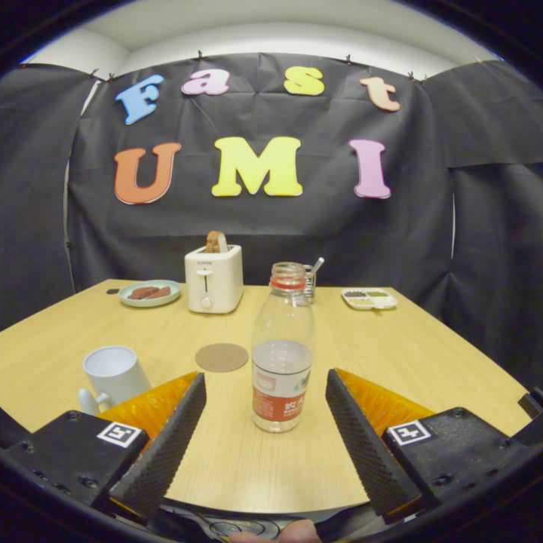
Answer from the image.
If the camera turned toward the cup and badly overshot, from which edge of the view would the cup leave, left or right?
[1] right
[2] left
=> 1
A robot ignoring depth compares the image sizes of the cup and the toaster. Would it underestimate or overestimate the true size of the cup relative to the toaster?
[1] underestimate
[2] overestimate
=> 2
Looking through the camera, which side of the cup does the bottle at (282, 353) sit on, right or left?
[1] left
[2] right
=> 2
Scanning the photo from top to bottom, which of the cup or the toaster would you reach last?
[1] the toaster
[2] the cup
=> 2
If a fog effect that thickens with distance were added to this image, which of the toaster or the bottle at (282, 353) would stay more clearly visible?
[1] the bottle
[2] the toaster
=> 1
